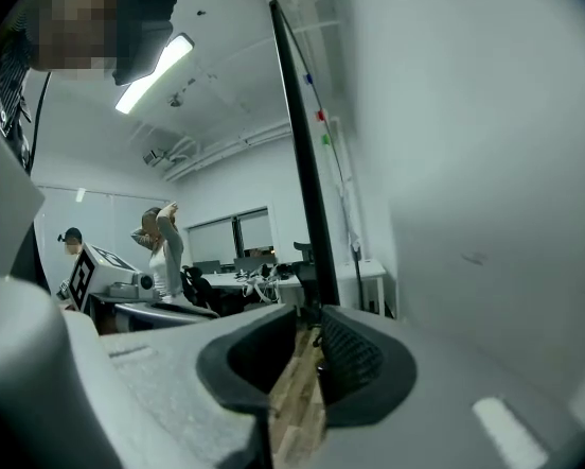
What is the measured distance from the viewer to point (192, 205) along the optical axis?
2.844 m

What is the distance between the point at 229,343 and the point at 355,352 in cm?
6.1

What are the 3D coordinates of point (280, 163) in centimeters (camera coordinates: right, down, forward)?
(-21.4, -116.2, 251.4)

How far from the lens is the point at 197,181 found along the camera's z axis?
2.818 metres

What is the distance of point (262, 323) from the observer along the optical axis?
0.077 m

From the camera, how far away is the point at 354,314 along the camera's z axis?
0.289 ft

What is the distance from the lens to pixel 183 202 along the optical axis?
113.41 inches

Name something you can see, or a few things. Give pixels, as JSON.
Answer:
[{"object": "standing person", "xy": [163, 247]}]

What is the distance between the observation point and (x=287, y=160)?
8.169 feet

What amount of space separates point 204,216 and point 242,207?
2.669 feet

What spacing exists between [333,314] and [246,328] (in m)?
0.052

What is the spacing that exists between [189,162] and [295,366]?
355.9 cm

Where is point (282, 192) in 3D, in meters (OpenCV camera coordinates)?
(-0.168, -0.673, 2.529)

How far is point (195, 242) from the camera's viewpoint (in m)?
2.906

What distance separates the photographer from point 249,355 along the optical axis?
0.065 meters
